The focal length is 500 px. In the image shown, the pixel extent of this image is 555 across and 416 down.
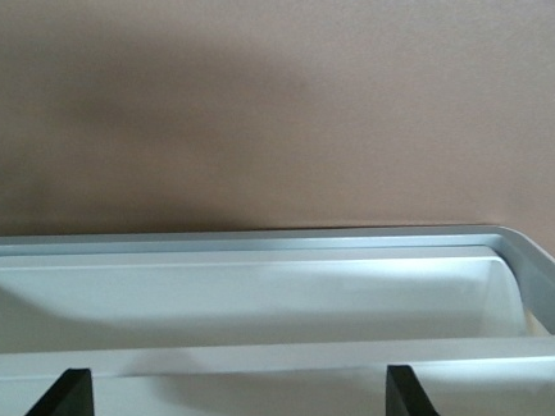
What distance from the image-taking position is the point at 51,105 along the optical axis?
217mm

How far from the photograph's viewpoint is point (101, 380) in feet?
0.520

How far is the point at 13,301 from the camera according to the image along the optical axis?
22.5cm

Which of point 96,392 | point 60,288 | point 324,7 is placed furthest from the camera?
point 60,288

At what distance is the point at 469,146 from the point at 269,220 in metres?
0.101

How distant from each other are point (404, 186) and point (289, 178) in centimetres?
5.6

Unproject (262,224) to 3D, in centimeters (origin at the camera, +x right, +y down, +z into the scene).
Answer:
(-0.8, 0.8, 24.6)

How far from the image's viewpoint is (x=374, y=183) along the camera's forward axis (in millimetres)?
238

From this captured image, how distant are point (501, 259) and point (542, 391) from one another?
0.245ft

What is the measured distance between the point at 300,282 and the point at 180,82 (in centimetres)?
10.5

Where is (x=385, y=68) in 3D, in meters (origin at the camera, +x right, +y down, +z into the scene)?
(0.047, -0.061, 0.215)

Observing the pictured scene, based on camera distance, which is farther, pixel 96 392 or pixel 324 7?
pixel 324 7

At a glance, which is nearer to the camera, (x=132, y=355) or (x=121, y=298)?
(x=132, y=355)

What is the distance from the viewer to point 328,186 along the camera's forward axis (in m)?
0.238

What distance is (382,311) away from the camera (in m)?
0.237

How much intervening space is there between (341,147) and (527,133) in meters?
0.086

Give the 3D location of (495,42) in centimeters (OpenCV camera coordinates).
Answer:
(9.4, -7.1, 21.1)

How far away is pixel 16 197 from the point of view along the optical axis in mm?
236

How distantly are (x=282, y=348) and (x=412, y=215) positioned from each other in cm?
10.9

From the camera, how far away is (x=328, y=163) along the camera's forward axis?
233 mm

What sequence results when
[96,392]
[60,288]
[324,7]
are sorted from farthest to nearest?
1. [60,288]
2. [324,7]
3. [96,392]

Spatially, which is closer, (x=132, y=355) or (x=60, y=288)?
(x=132, y=355)

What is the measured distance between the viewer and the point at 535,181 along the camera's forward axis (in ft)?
0.784
